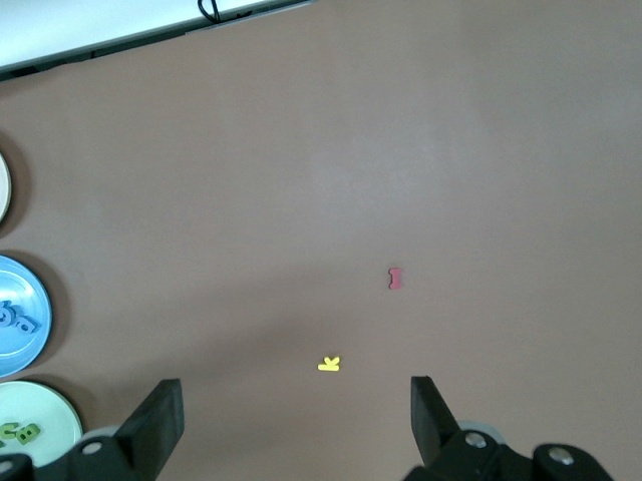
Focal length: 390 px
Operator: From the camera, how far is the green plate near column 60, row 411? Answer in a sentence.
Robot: From where the picture was taken, the green plate near column 60, row 411 is about 62.3 centimeters away.
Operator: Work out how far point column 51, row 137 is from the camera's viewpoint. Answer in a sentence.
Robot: In camera coordinates, point column 51, row 137 has a depth of 60.8 centimeters.
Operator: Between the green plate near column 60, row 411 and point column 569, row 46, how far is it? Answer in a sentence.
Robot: The vector from point column 569, row 46 to the green plate near column 60, row 411 has a length of 99.0 centimeters.
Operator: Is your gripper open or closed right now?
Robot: Open
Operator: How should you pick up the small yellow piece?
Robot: Gently pinch it by its edges
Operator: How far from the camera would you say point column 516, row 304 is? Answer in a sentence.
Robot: The estimated depth of point column 516, row 304 from the camera is 61.7 centimeters.
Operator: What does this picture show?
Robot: A robot gripper's two black fingers are above a brownish surface with a small yellow piece and a small pinkish-red piece on it, while round dishes, including a blue one and a pale green one holding small letter-like pieces, sit along the left edge.
